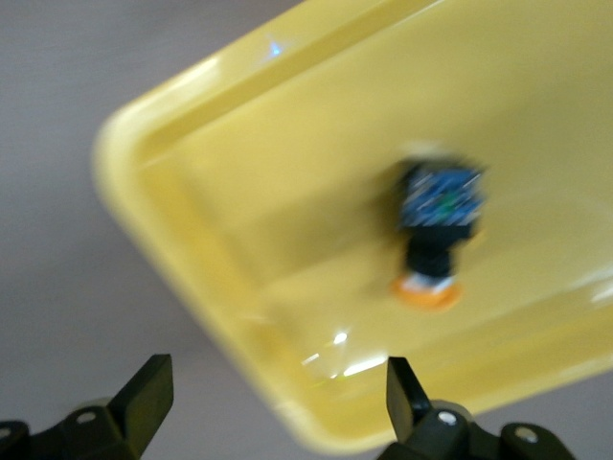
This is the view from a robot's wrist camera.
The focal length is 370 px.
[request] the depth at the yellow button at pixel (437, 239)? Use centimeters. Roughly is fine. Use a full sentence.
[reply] Relative to the camera, the yellow button at pixel (437, 239) sits at a depth of 20 cm.
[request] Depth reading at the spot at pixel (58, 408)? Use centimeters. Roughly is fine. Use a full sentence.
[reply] Measured from the camera, the spot at pixel (58, 408) is 28 cm away.
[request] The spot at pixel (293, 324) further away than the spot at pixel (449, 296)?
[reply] Yes.
